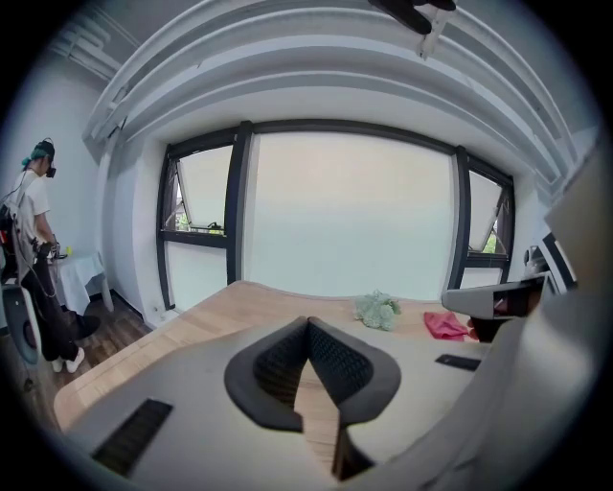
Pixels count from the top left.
Can you tell how far the surface at (343,189) is from the camera? Roughly is fine.
Answer:
886 mm.
Give me the range from the camera to the surface at (184,293). Roughly is fine.
Answer:
1103 mm.
What is the distance between the camera and the surface at (391,220)? Roughly is fine.
Answer:
865 mm.
Estimate the real-world distance between the surface at (312,294) and the surface at (391,220). Roughly is fine.
Answer:
735 mm.
